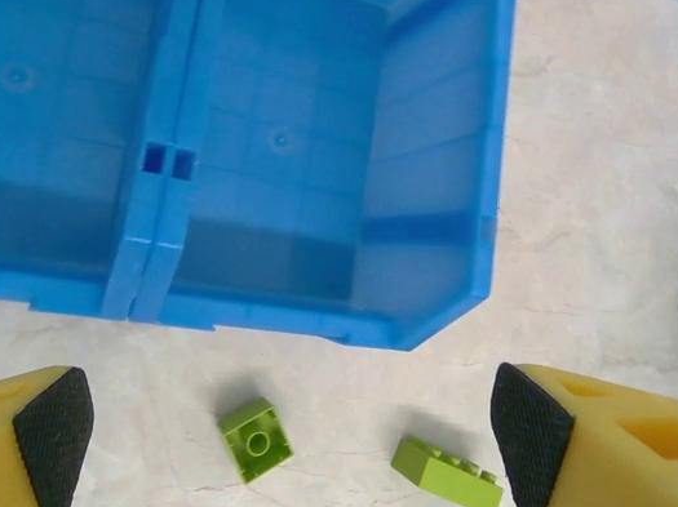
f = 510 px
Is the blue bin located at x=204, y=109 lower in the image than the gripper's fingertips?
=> No.
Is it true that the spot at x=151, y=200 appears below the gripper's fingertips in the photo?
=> No.
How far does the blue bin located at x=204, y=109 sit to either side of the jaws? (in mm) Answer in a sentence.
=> The left/right displacement of the blue bin located at x=204, y=109 relative to the tool tip is 32 mm left.
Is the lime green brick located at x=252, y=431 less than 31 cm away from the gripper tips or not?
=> Yes
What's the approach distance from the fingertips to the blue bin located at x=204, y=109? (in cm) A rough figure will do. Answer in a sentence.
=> Moving straight along its axis, the tool tip reaches the level of the blue bin located at x=204, y=109 after 12 cm.
